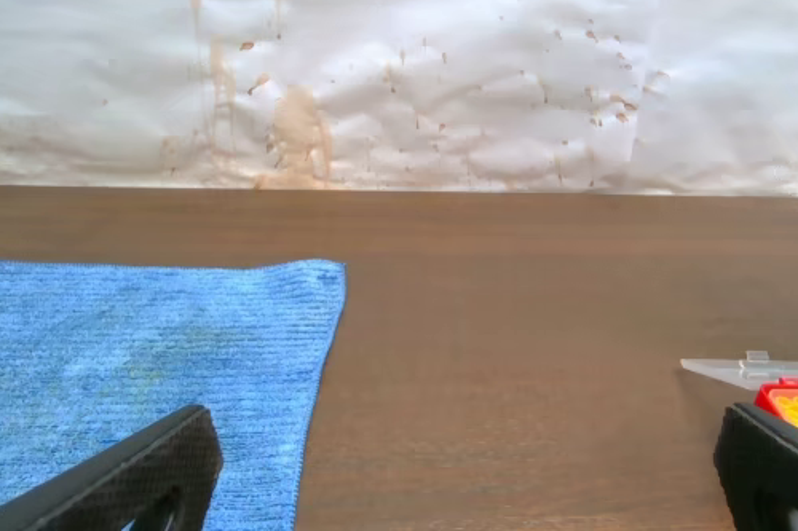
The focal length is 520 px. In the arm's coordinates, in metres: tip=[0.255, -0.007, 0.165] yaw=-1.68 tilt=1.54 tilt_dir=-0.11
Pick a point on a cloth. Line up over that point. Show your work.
Cloth: pixel (131, 380)
Going straight down, the gripper lands: below the picture
Offset right in the picture ≈ -0.206 m
Offset up in the picture ≈ 0.166 m
Picture right, in the arm's axes = (cos(yaw), sin(yaw)) = (cos(-1.68), sin(-1.68)) = (-0.109, -0.994)
Picture up, in the arm's axes = (-sin(yaw), cos(yaw)) = (0.994, -0.109)
Move = offset right × picture right + offset up × picture up = -0.206 × (-0.109, -0.994) + 0.166 × (0.994, -0.109) = (0.187, 0.187) m
Target = tip + move = (0.255, -0.007) + (0.187, 0.187) = (0.442, 0.180) m
Distance to move = √(0.187² + 0.187²) = 0.264 m
Lined up before moving (within 0.02 m)? 0.264 ≥ 0.02, so no
